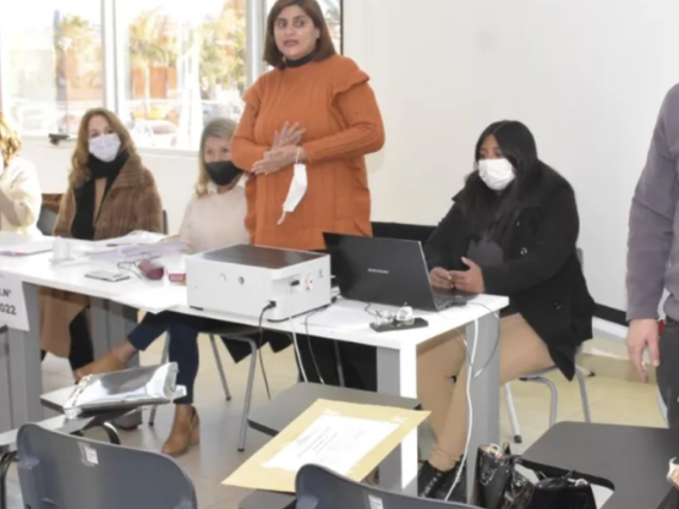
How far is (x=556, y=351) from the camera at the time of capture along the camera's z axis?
3269mm

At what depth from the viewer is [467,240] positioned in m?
3.52

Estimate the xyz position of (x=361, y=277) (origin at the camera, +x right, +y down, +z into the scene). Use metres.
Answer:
(0.07, 0.07, 3.05)

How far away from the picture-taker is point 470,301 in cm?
304

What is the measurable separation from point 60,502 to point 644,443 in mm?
1106

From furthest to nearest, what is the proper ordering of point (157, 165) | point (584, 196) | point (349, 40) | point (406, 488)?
point (157, 165), point (349, 40), point (584, 196), point (406, 488)

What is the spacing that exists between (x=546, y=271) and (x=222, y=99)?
365cm

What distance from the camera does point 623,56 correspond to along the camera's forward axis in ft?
13.7

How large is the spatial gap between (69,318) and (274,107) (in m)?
1.27

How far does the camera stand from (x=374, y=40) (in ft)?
16.7

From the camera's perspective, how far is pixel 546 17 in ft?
14.4

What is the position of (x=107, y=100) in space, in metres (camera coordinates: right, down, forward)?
(-1.55, -1.03, 6.98)

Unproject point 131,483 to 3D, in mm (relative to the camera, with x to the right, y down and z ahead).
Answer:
(-358, 397, 1806)

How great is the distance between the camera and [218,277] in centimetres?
300

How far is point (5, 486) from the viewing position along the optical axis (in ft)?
7.05

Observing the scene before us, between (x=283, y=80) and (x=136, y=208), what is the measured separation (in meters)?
0.96

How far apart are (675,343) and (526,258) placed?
114 cm

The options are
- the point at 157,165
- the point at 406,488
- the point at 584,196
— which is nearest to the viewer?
the point at 406,488

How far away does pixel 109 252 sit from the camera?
3764 millimetres

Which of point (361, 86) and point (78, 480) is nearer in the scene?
point (78, 480)

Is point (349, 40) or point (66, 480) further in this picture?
point (349, 40)

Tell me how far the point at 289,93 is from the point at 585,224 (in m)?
1.53

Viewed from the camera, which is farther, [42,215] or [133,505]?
[42,215]
